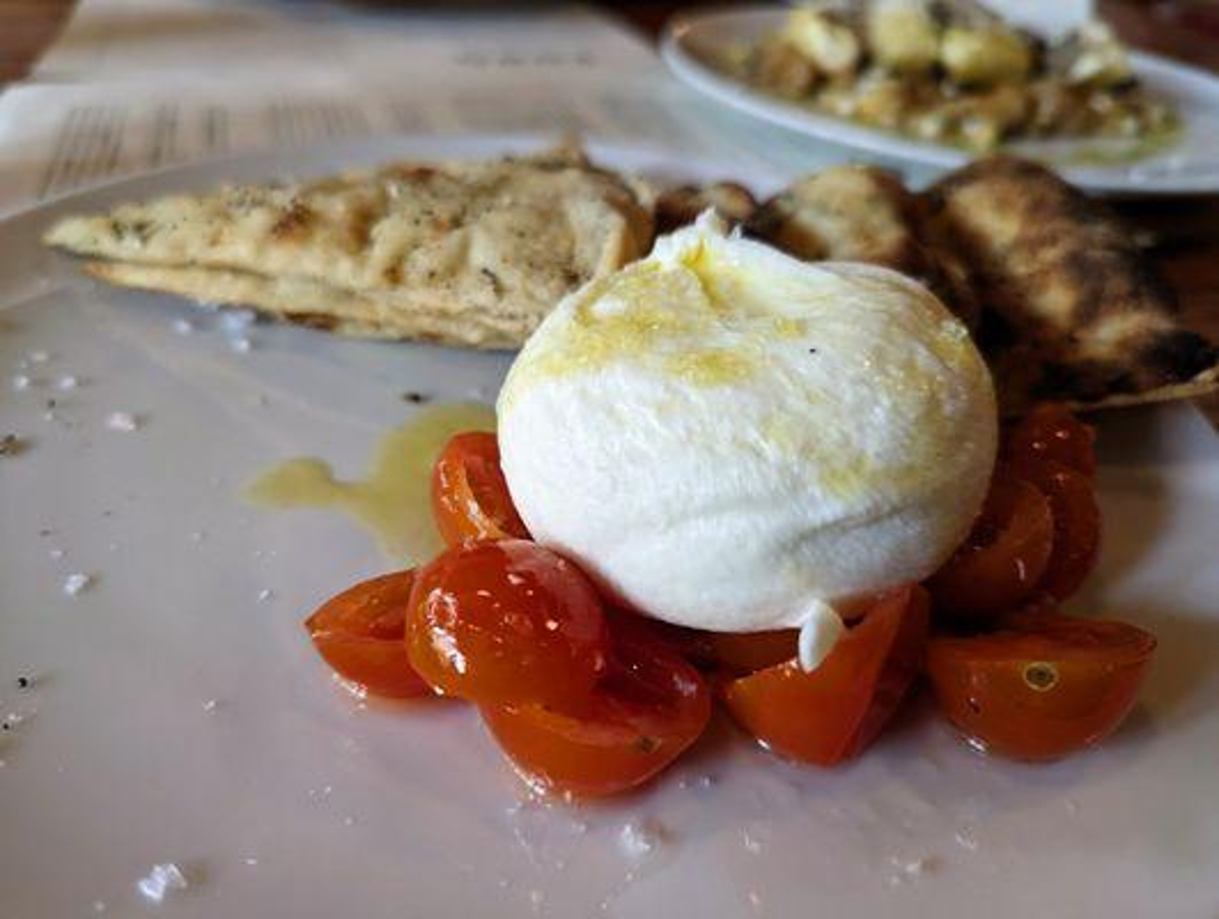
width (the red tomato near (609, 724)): 0.031 m
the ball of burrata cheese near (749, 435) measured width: 0.078 m
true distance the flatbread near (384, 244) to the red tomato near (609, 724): 0.141 m
